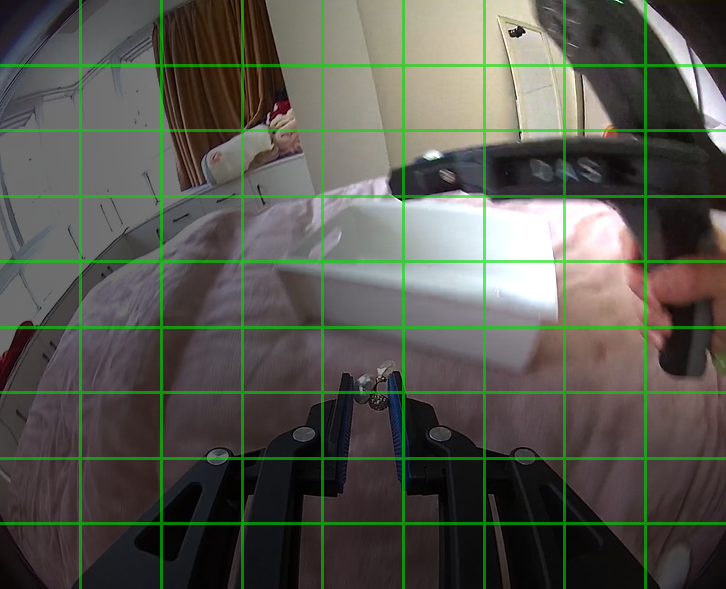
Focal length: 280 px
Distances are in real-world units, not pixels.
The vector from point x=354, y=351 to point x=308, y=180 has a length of 1438 mm.
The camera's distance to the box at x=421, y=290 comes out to 232 mm.
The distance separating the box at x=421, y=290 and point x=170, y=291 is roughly 438 mm.
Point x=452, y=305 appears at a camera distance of 235 mm.
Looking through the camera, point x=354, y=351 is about 316 mm away.
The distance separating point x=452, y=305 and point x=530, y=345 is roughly 87 mm.
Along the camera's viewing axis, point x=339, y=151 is 1135 mm out.
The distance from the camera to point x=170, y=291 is 412 mm.
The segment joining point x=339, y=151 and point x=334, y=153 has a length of 26 mm.
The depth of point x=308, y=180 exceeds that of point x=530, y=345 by 1235 mm.
